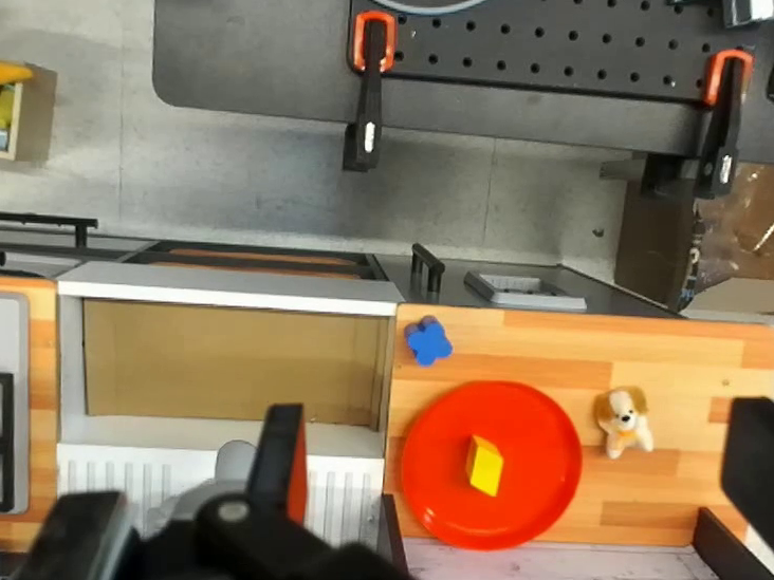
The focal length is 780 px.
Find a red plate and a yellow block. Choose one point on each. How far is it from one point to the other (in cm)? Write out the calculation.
Red plate: pixel (507, 413), depth: about 76.7 cm
Yellow block: pixel (483, 457), depth: about 73.5 cm
Offset across the image: about 4.8 cm
Depth offset = 76.7 - 73.5 = 3.2 cm
Straight-line distance = sqrt(offset across the image^2 + depth offset^2) = sqrt(4.8^2 + 3.2^2) = 5.8 cm
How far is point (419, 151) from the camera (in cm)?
128.1
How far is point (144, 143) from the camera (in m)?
1.256
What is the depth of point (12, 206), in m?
1.258
